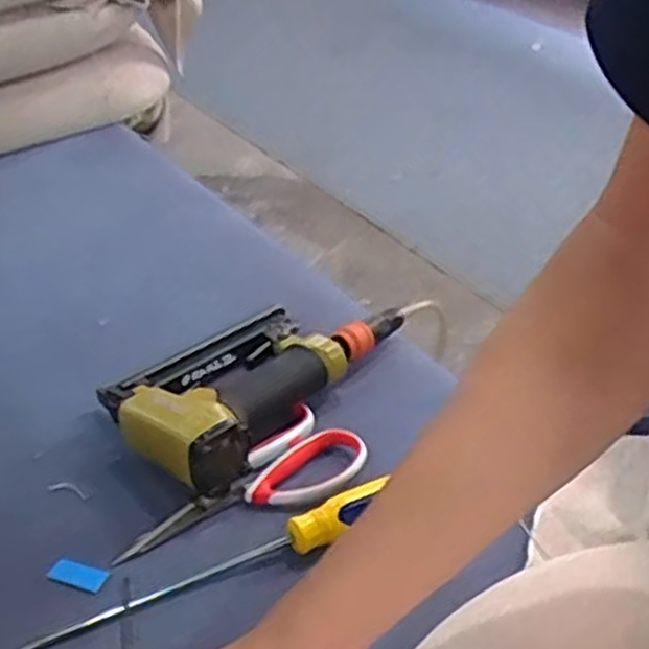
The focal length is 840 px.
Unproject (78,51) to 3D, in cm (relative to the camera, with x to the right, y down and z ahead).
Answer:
(-29.7, -32.2, 105.7)

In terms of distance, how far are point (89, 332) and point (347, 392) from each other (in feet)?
0.750

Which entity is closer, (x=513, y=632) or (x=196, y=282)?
(x=513, y=632)

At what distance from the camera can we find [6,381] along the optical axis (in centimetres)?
65.8

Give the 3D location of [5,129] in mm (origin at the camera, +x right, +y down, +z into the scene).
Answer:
(-383, -229, 1034)

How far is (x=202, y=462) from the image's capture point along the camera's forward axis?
0.524 m

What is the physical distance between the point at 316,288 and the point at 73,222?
259 millimetres

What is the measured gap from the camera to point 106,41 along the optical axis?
1075 millimetres

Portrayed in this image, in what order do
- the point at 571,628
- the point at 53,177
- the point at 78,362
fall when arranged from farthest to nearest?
1. the point at 53,177
2. the point at 78,362
3. the point at 571,628

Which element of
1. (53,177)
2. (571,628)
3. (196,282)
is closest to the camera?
(571,628)

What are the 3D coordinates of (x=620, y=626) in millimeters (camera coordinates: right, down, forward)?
(146, 149, 399)

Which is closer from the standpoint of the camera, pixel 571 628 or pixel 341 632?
pixel 341 632

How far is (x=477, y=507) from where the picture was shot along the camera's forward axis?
34.9 cm

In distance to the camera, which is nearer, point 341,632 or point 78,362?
point 341,632

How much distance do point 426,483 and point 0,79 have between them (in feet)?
2.782

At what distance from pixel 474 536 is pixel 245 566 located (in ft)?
0.638

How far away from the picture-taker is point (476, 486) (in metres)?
0.349

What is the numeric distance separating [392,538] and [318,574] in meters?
0.034

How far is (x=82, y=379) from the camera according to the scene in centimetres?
66.5

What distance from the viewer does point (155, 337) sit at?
0.732m

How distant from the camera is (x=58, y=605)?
47.5 cm

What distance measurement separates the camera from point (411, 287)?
232.7 centimetres

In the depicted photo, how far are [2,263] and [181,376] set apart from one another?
27.3cm
